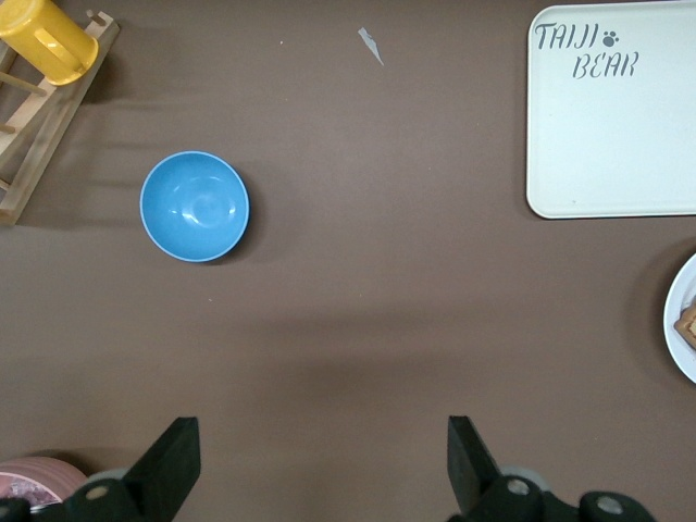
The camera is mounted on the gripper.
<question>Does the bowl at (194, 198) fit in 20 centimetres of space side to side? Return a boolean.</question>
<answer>true</answer>
